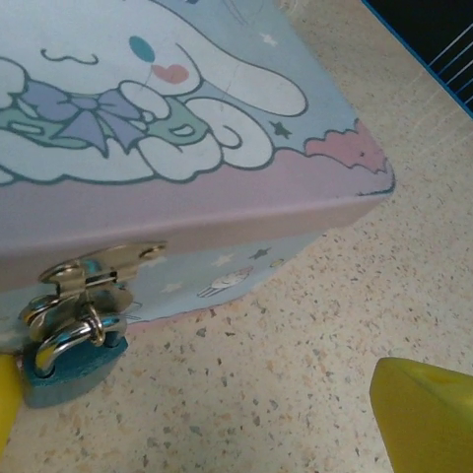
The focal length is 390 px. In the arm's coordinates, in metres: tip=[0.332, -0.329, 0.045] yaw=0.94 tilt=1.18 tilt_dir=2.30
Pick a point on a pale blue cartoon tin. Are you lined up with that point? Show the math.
Pale blue cartoon tin: at (169, 128)
Going straight down, the gripper lands at: (145, 407)
Gap right in the image ≈ -0.027 m (measured in the arm's xy plane; from this camera angle, the point appears right of the landing spot)
Gap up in the image ≈ 0.031 m
Image right, in the arm's axes = (cos(yaw), sin(yaw)) = (cos(0.94), sin(0.94)) = (0.590, 0.808)
Image up, in the arm's axes = (-sin(yaw), cos(yaw)) = (-0.808, 0.590)
Move = gap right × image right + gap up × image up = -0.027 × (0.590, 0.808) + 0.031 × (-0.808, 0.590) = (-0.041, -0.004) m
New position = tip + move = (0.332, -0.329) + (-0.041, -0.004) = (0.291, -0.333) m
Distance to move = √((-0.041)² + (-0.004)²) = 0.041 m
Lined up (within 0.02 m)? 0.041 ≥ 0.02, so no
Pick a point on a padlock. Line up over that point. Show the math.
Padlock: at (70, 366)
Going straight down, the gripper lands at: (145, 407)
Gap right in the image ≈ -0.029 m
Gap up in the image ≈ 0.000 m
Image right, in the arm's axes = (cos(yaw), sin(yaw)) = (cos(0.94), sin(0.94)) = (0.590, 0.808)
Image up, in the arm's axes = (-sin(yaw), cos(yaw)) = (-0.808, 0.590)
Move = gap right × image right + gap up × image up = -0.029 × (0.590, 0.808) + 0.000 × (-0.808, 0.590) = (-0.017, -0.023) m
New position = tip + move = (0.332, -0.329) + (-0.017, -0.023) = (0.315, -0.352) m
Distance to move = √((-0.017)² + (-0.023)²) = 0.029 m
Lined up before the move (within 0.02 m)? 0.029 ≥ 0.02, so no
